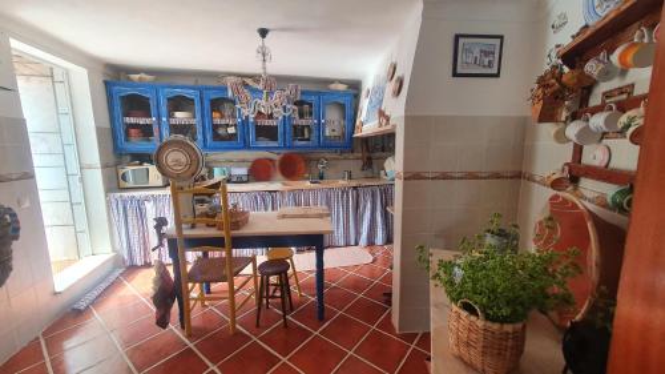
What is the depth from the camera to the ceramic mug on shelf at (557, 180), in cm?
137.5
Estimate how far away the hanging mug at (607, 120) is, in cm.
103.4
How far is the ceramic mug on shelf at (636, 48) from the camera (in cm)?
85.9
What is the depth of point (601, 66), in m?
1.102
